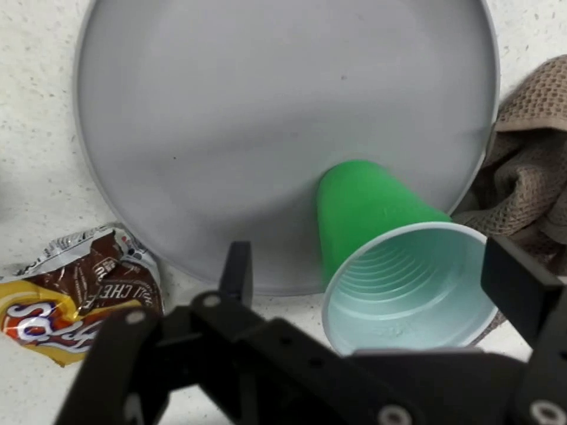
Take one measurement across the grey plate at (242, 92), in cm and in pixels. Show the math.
Physical size: about 26.3 cm
Opposite edges: (85, 147), (484, 147)
Size in pixels = 484 - 85 = 399 px
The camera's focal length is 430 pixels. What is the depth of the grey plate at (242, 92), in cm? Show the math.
Distance from the camera = focal length * physical size / size in pixels = 430 * 26.3 / 399 = 28.3 cm
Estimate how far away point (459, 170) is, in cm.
30.5
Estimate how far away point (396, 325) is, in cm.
24.8
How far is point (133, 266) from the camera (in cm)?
30.4
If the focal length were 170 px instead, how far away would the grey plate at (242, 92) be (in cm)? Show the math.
Distance from the camera = focal length * physical size / size in pixels = 170 * 26.3 / 399 = 11.2 cm
